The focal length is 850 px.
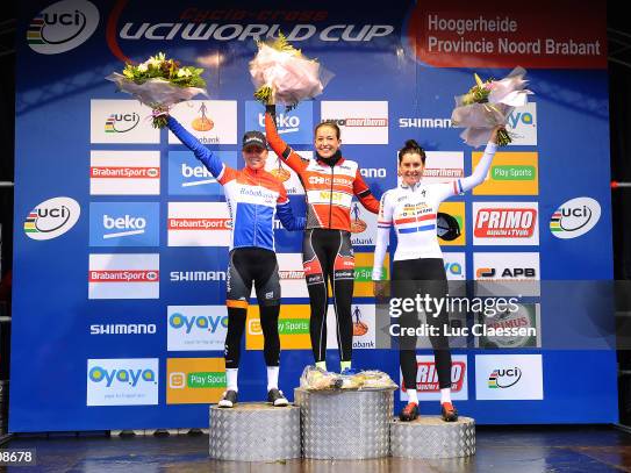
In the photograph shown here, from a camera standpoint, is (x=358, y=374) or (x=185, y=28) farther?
(x=185, y=28)

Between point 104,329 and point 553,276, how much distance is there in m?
3.58

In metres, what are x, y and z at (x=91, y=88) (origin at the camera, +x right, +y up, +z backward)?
(-1.78, 1.17, -6.75)

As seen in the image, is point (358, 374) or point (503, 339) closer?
point (358, 374)

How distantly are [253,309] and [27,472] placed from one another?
2.28 metres

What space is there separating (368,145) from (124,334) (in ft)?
7.95

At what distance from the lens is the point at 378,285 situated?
6.12m

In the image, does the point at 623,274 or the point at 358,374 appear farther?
the point at 623,274

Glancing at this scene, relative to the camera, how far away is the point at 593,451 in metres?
5.56

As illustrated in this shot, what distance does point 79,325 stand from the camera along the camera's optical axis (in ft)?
21.6

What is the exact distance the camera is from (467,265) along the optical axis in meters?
6.80

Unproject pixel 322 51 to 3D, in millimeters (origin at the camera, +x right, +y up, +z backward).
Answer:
(56, 1498, -6903)

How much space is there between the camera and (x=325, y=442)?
5.20m

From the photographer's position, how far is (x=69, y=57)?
6.76 metres

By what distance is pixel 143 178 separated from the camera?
22.0 ft

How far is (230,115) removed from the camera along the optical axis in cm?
680

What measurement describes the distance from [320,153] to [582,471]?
264 cm

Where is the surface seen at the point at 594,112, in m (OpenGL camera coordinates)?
(2.29, 1.02, -7.01)

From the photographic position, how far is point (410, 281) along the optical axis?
18.5ft

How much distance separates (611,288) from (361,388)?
281 cm

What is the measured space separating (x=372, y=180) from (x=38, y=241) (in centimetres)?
265
